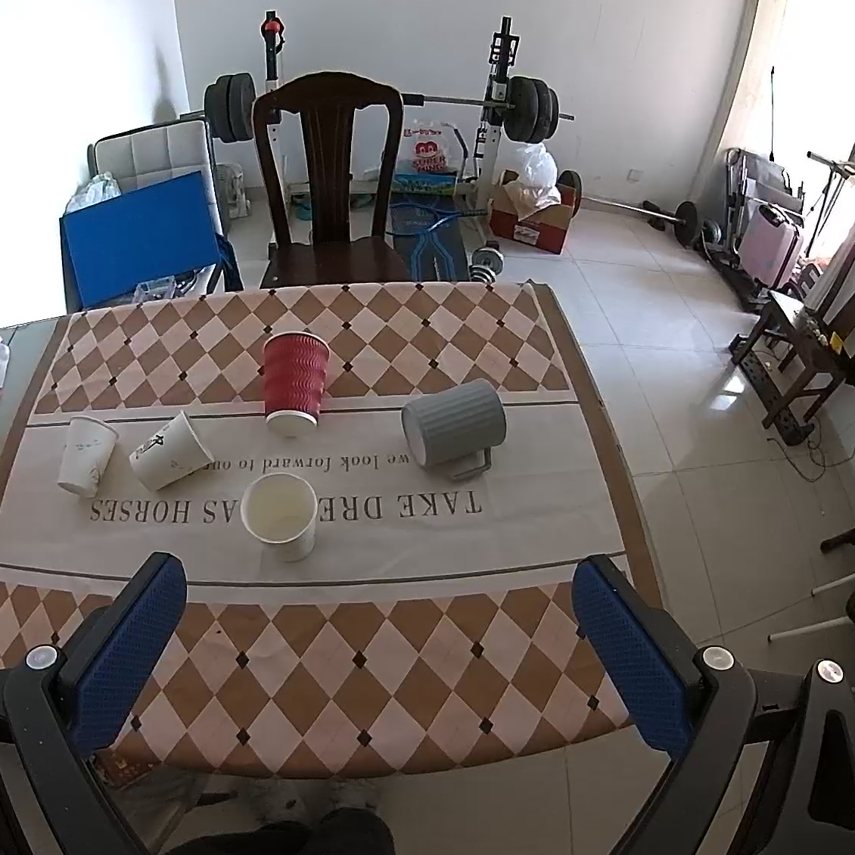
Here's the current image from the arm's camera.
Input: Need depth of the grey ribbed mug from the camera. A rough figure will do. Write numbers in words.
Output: Fifty-two centimetres
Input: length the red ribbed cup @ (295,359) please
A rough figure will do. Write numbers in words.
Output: Thirteen centimetres
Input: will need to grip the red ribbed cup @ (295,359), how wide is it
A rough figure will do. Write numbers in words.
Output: Eight centimetres
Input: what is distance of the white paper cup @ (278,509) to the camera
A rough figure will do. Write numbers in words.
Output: Forty-six centimetres
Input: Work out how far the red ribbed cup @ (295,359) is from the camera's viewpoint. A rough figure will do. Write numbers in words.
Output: Fifty-six centimetres
